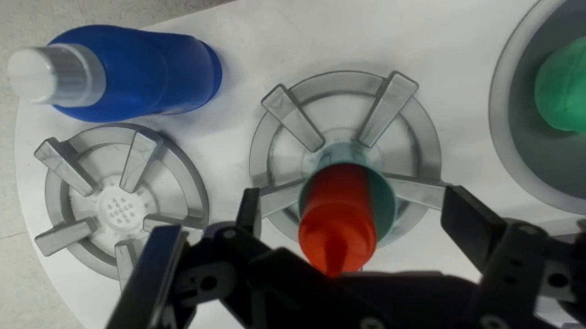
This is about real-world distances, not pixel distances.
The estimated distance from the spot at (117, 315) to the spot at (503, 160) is 0.24 m.
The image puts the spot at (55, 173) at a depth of 0.24 m.
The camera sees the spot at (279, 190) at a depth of 0.23 m.
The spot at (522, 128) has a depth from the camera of 0.22 m.
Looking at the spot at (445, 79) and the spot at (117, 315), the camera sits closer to the spot at (117, 315).
